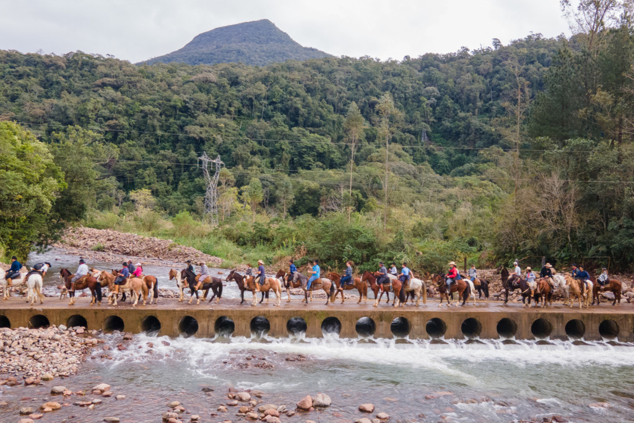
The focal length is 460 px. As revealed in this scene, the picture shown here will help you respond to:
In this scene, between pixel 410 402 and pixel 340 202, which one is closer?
pixel 410 402

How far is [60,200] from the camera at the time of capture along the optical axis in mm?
27578

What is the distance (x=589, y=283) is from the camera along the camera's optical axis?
18.1m

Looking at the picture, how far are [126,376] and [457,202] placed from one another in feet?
146

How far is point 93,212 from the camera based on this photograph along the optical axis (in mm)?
45312

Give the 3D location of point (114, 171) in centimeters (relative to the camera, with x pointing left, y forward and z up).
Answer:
(2752, 6294, 548)

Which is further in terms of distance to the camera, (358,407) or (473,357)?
(473,357)

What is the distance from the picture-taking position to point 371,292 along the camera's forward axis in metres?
25.3

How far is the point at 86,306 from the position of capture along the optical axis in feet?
54.1

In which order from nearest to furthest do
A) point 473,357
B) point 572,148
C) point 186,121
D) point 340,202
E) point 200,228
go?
point 473,357 → point 572,148 → point 200,228 → point 340,202 → point 186,121

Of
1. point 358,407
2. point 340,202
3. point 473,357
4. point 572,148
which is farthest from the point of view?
point 340,202

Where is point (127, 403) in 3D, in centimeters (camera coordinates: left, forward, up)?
(466, 1138, -473)

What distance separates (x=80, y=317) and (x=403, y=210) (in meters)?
32.5

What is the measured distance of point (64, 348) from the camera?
1416 cm

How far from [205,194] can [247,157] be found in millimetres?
8433

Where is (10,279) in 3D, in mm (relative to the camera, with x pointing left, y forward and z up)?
(11187, 16859, -2483)

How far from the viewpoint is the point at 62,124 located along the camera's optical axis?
6575 centimetres

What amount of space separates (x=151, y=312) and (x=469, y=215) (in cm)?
2953

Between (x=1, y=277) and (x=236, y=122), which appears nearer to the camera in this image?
(x=1, y=277)

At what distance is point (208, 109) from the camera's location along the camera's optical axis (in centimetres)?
7506

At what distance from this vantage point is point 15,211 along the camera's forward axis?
874 inches

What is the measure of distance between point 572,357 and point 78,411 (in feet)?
49.8

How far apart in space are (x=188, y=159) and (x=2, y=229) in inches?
1702
